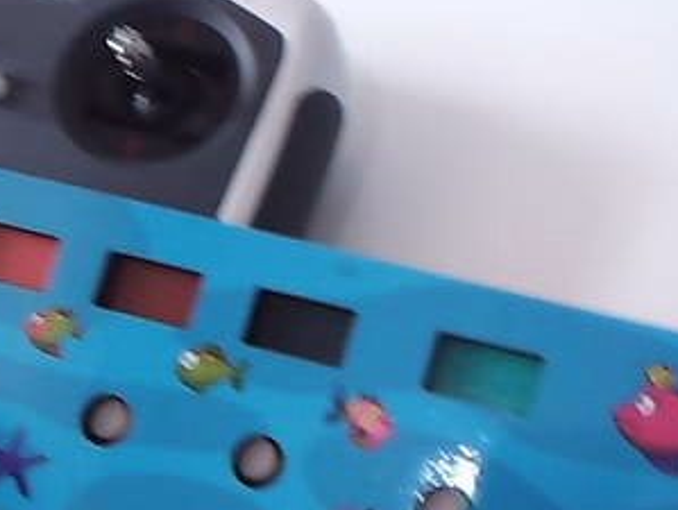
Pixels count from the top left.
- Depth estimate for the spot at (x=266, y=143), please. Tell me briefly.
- Estimated at 28.3 centimeters.
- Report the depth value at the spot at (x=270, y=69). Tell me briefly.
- Roughly 29.3 centimeters from the viewpoint.
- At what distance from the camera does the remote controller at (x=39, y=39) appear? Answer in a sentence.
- That's 30.7 centimeters.
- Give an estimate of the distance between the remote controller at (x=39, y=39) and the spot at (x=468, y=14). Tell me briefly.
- Just about 14.2 centimeters.
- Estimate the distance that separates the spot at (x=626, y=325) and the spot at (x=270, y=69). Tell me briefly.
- Looks like 12.5 centimeters.
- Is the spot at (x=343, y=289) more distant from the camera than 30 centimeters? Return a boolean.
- false
